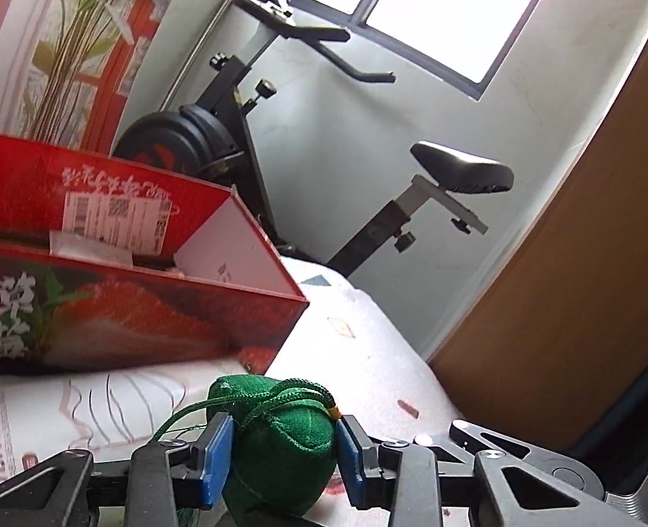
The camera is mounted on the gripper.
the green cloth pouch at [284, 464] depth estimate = 0.138 meters.
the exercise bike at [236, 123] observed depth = 1.140 meters.
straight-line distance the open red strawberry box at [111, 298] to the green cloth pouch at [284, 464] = 0.208 meters.
